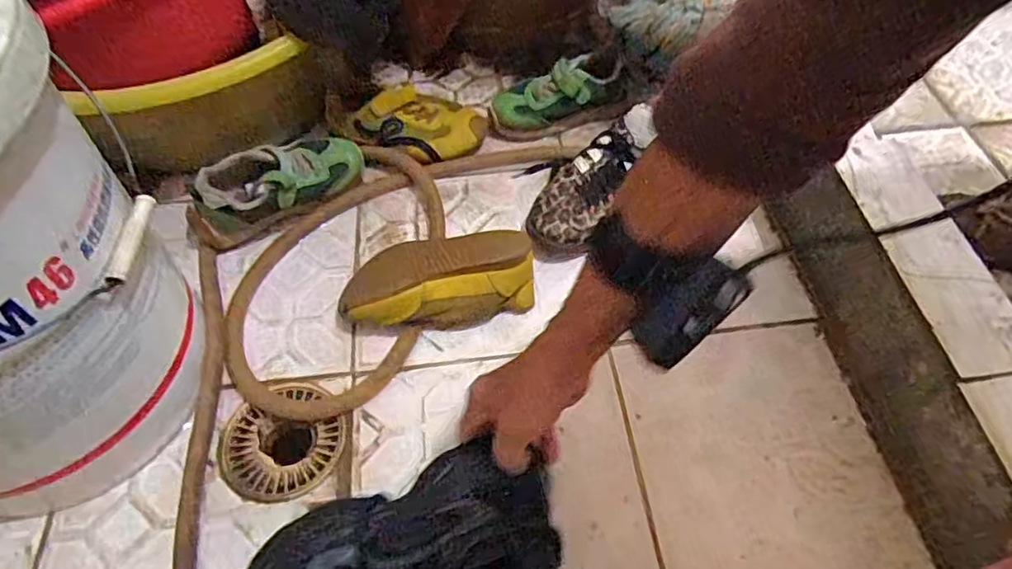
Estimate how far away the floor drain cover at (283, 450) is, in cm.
56.5
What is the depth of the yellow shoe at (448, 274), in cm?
62.8
